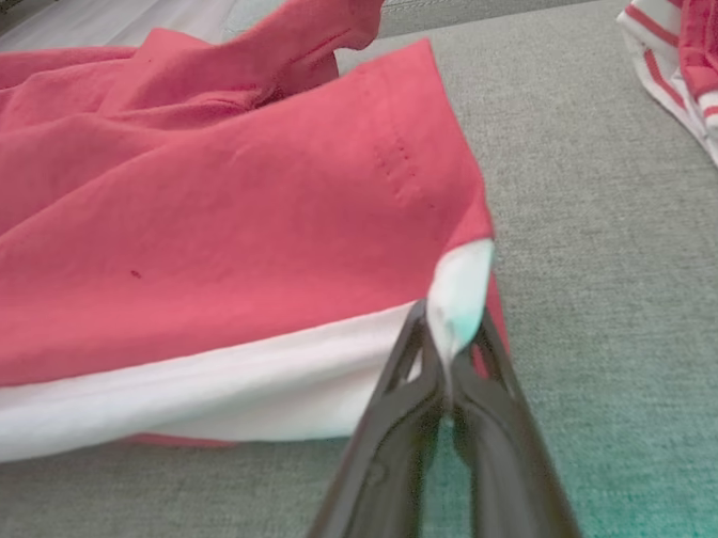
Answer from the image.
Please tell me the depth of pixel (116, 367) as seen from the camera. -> 136mm
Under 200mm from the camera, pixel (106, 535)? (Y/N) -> Y
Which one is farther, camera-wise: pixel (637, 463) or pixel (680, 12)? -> pixel (680, 12)
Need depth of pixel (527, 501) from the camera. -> 58mm
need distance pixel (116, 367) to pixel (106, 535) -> 37mm
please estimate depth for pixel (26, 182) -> 172mm
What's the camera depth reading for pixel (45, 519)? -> 128mm
